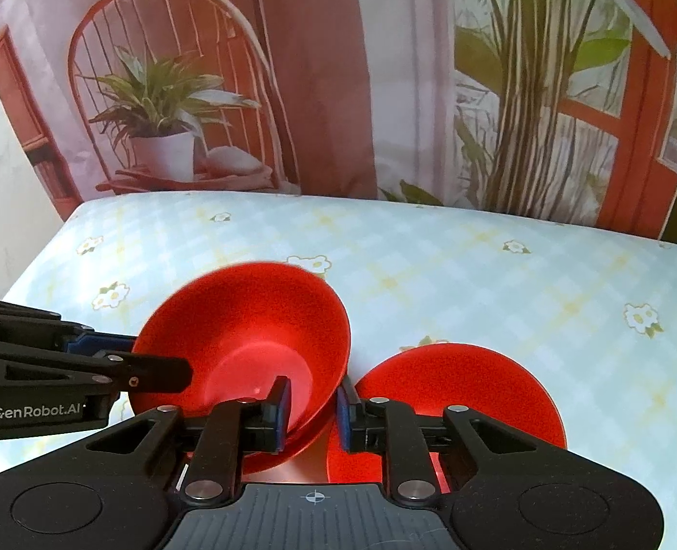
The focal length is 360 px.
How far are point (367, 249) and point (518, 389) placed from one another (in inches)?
7.58

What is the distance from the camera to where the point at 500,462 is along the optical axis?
6.0 cm

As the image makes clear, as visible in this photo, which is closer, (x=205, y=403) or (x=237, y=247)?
(x=205, y=403)

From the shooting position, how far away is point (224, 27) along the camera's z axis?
0.341 metres

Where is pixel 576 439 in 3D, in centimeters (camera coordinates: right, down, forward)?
(15.7, 10.2, 17.8)

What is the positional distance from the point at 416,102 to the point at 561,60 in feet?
0.559

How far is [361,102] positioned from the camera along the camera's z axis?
38.1 centimetres

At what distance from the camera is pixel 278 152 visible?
0.466 m

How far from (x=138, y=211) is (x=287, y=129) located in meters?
0.233

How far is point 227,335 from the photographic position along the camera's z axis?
0.645 ft

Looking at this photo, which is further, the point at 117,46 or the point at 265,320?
the point at 117,46

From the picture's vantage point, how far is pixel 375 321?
0.875 feet

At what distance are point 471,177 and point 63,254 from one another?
551 millimetres

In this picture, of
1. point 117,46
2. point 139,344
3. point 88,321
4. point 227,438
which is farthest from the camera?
point 117,46

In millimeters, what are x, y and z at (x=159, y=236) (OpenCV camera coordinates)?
(-209, -48, 386)

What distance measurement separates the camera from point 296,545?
0.042 m

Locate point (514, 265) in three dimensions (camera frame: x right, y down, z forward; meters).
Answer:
(0.157, -0.011, 0.295)

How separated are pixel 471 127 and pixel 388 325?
0.248m

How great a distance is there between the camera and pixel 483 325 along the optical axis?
0.828ft

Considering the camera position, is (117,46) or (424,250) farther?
(117,46)

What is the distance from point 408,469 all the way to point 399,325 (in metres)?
0.203

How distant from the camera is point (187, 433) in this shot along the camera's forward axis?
0.079 m

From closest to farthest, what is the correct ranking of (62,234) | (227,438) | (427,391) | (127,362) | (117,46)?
(227,438)
(127,362)
(427,391)
(117,46)
(62,234)
